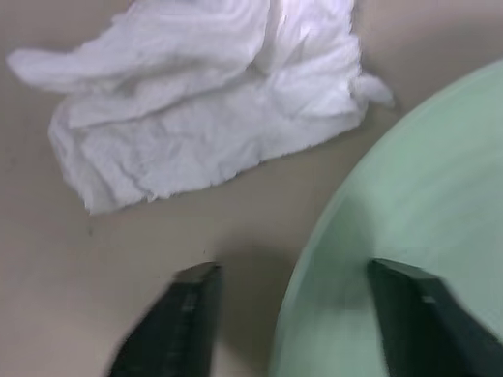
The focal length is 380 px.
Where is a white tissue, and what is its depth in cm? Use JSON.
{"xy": [197, 91], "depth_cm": 10.3}
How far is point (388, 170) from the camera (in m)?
0.102
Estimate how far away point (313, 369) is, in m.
0.099
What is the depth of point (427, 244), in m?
0.110
